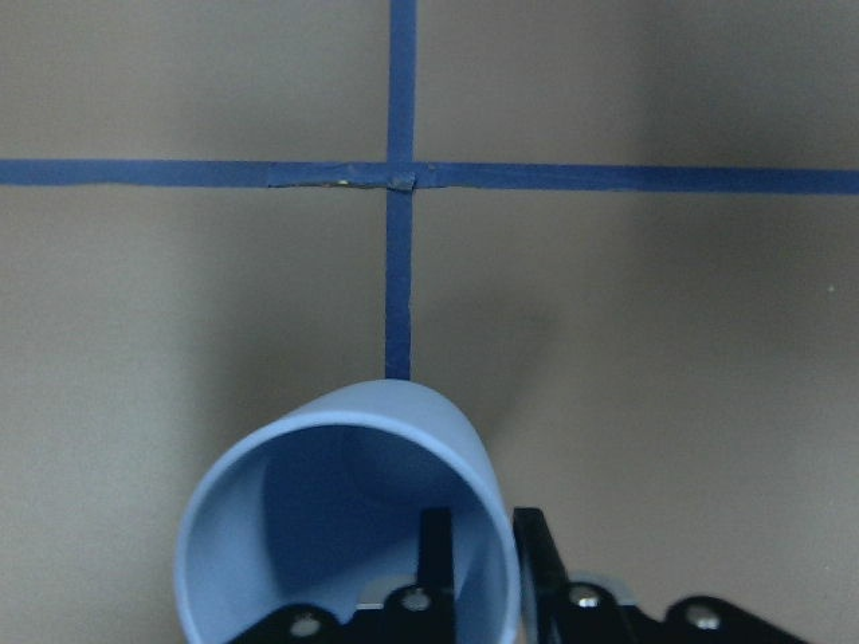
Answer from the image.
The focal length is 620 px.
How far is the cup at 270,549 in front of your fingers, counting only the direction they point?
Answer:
30 millimeters
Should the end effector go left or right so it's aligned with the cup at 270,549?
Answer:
left
